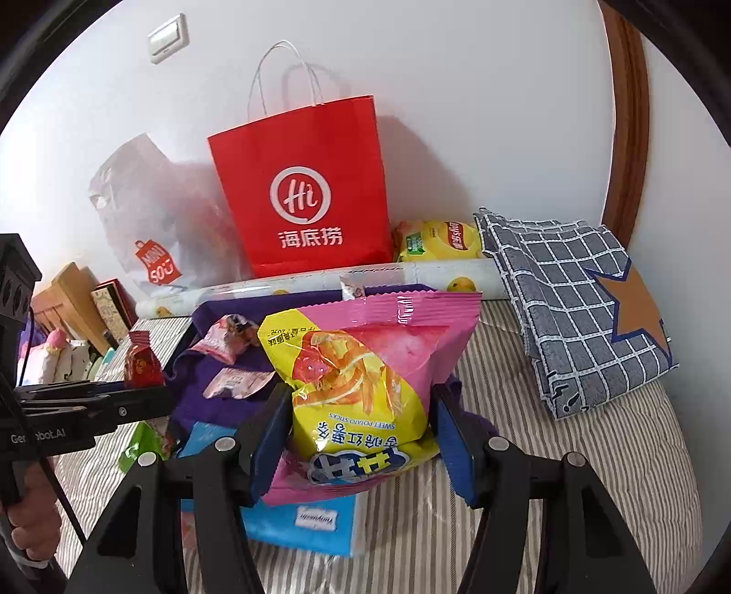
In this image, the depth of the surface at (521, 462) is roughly 2.4 inches.
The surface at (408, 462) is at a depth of 3.8 inches.
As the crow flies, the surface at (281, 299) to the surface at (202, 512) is 13.7 inches.
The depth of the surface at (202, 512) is 1.8 inches.
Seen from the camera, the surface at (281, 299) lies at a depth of 14.9 inches.
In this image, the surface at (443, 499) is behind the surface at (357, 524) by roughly 1.8 inches.
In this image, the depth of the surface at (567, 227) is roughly 14.3 inches.
